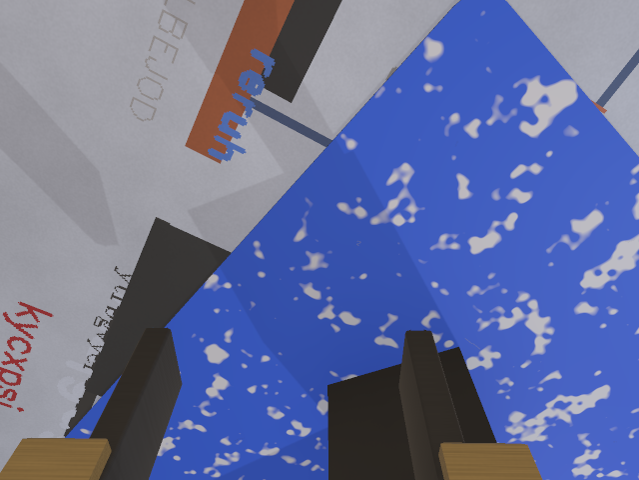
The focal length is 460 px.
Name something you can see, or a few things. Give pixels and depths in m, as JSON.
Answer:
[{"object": "block", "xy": [380, 422], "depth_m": 0.150}]

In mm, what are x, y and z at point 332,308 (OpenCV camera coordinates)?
(5, 23, 158)

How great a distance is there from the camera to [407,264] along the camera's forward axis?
149 mm

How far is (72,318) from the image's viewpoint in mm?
161

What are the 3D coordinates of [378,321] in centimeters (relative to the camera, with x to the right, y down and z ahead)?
(2.1, 2.8, 16.0)

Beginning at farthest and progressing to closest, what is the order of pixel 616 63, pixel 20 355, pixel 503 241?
pixel 20 355 → pixel 503 241 → pixel 616 63

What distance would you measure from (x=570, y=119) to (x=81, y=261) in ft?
0.508

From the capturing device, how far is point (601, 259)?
0.486ft

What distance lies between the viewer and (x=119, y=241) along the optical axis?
0.147 meters

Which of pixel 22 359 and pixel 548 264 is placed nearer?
pixel 548 264

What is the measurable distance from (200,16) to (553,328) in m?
0.149

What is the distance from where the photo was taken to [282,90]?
12.5 centimetres

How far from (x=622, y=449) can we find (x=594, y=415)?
26 millimetres

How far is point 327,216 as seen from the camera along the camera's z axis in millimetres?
142

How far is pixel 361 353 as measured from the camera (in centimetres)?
16.7

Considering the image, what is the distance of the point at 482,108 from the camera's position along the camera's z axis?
0.415ft

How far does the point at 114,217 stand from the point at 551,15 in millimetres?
135
